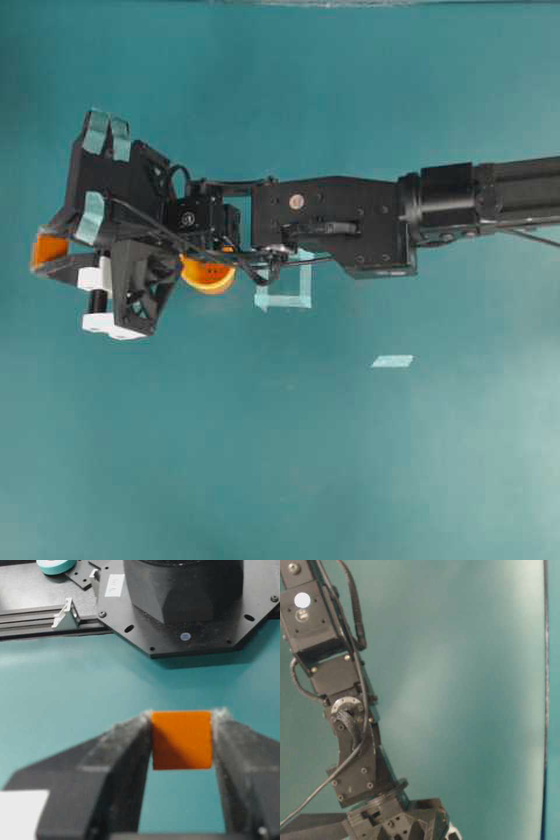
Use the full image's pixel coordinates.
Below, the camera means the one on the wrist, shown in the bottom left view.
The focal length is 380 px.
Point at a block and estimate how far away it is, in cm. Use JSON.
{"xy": [182, 741], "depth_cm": 15.5}
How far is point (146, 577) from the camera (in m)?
0.38
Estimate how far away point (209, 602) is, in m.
0.39
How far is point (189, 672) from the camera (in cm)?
40.4
